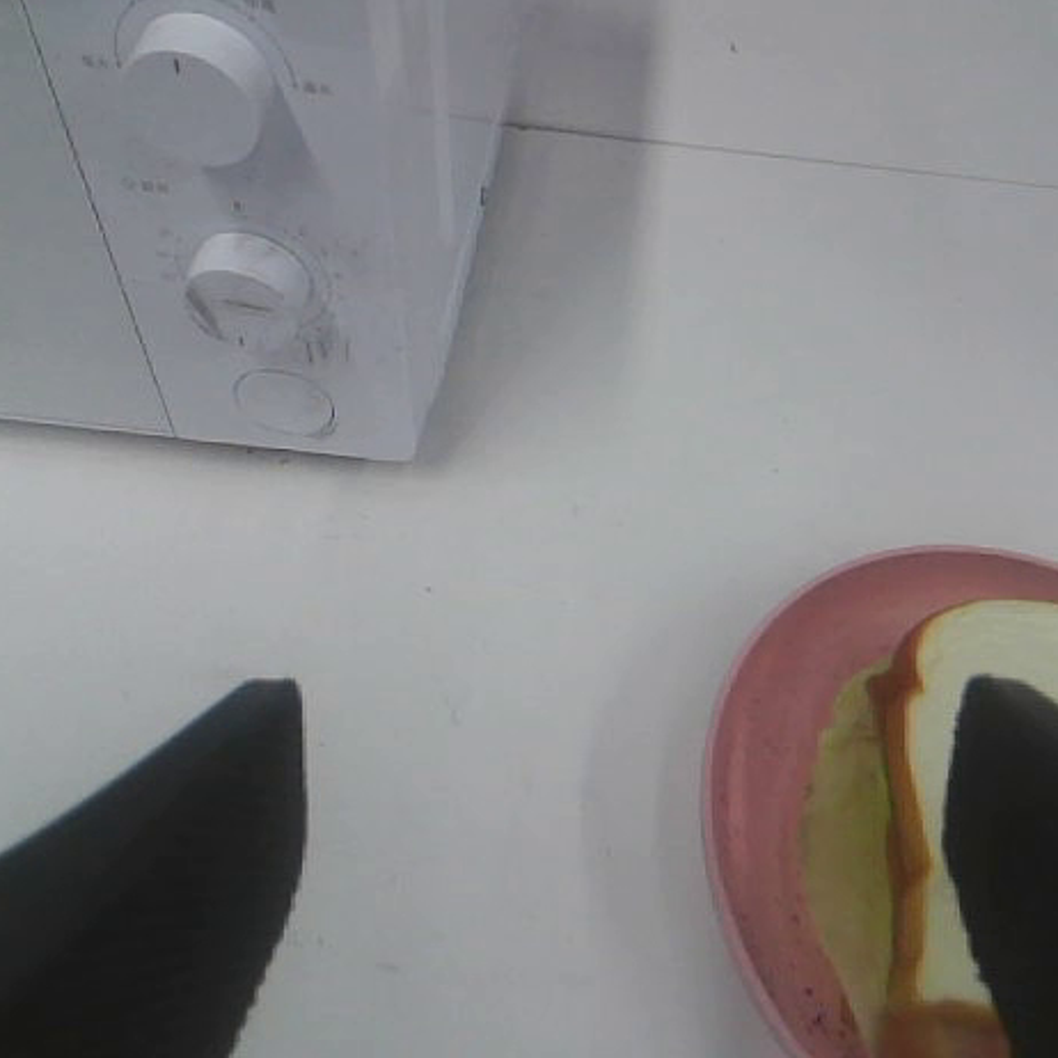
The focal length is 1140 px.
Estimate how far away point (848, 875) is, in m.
0.354
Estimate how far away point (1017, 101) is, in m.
0.660
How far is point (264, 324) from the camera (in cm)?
36.4
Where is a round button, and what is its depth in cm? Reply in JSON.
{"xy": [198, 79], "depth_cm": 29.6}
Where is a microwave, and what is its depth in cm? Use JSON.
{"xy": [198, 177], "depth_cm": 34.0}
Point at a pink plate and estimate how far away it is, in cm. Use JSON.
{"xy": [843, 621], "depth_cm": 41.5}
